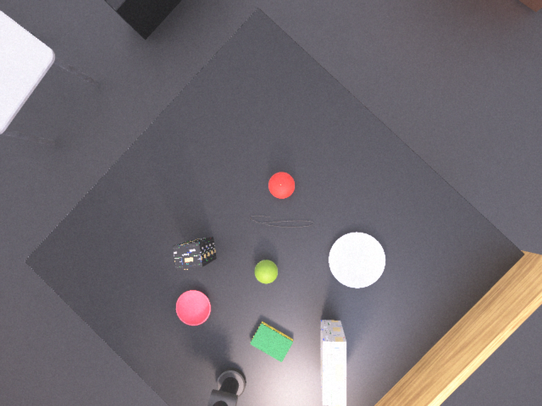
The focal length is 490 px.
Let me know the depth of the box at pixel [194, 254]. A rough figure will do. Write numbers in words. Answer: One hundred thirty centimetres.
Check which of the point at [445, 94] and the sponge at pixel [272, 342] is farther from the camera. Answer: The point at [445, 94].
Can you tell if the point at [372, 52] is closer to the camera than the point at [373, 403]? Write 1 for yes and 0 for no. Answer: 0
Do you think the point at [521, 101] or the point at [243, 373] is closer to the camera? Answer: The point at [243, 373].
